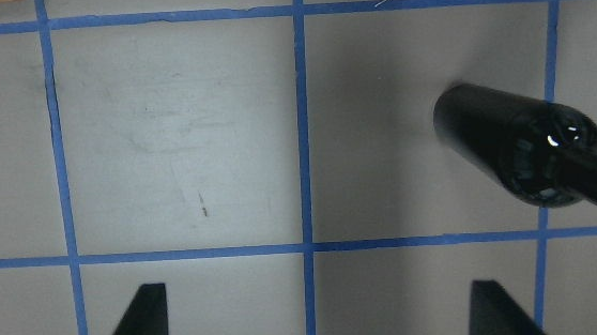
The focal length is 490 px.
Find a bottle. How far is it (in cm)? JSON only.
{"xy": [544, 150], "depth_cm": 32.0}
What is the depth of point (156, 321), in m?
0.134
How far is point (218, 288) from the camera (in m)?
0.515
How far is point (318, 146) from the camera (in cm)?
48.9
